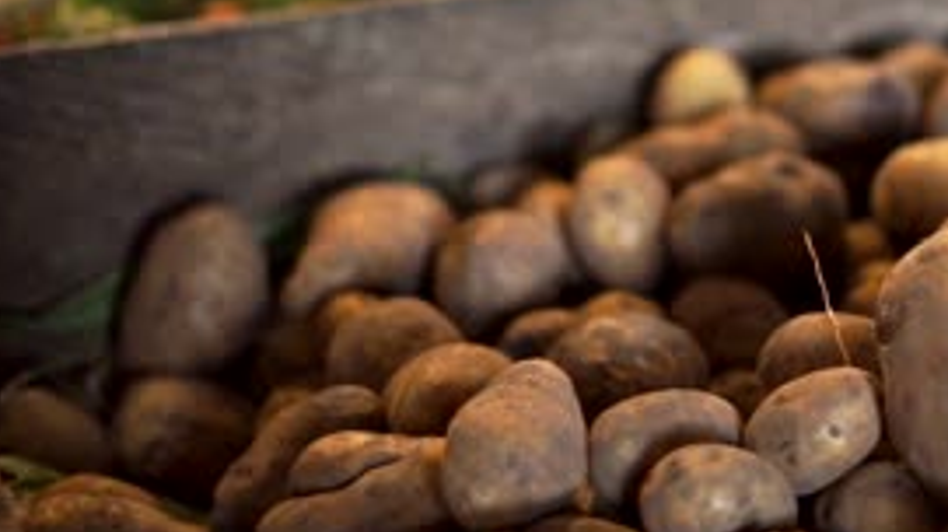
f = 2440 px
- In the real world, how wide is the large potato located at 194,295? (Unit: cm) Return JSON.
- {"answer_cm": 5.8}
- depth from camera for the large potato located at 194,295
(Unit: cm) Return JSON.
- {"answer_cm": 103.2}
